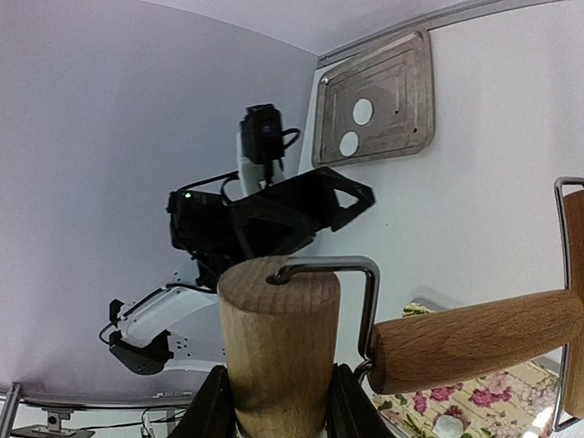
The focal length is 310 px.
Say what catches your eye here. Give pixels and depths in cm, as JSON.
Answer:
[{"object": "metal tray", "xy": [401, 55], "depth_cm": 52.7}, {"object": "wooden two-headed roller", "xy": [278, 347], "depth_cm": 6.5}]

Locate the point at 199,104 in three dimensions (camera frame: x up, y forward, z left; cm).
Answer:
(27.7, 70.3, 20.7)

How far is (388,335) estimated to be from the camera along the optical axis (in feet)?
0.285

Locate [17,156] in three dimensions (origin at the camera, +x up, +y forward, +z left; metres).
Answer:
(0.141, 0.514, 0.595)

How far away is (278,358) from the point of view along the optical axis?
6.5cm

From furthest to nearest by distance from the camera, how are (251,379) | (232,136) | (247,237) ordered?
(232,136)
(247,237)
(251,379)

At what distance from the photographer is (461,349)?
7.9 cm

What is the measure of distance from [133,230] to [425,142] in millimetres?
639

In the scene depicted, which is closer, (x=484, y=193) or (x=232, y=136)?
(x=484, y=193)

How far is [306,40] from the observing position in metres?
0.746

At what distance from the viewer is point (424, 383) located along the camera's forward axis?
0.263 ft

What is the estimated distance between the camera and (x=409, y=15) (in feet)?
1.670

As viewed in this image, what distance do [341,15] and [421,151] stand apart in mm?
364

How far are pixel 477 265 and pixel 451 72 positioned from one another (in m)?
0.311

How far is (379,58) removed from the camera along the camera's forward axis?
1.918 ft

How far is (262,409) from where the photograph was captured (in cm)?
6.9

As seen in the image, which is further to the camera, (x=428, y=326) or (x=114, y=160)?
(x=114, y=160)

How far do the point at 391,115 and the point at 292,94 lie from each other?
354mm
